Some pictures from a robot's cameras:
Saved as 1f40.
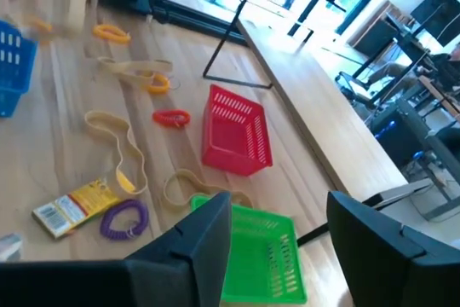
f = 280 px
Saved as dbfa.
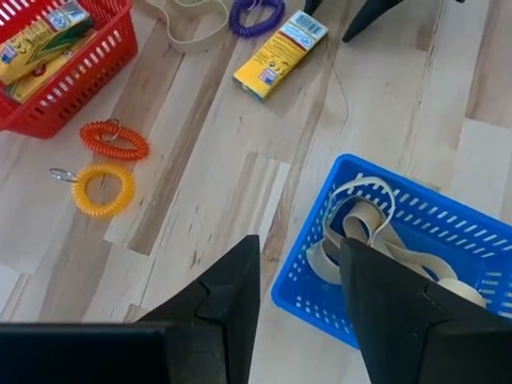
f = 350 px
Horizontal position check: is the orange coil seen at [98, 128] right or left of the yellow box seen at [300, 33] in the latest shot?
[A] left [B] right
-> A
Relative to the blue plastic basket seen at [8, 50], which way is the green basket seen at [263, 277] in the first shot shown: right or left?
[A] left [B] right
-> B
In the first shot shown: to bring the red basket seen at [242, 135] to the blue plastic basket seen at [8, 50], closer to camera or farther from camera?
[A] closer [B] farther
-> A
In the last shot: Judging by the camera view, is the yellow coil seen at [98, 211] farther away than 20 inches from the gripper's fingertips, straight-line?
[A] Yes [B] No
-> B
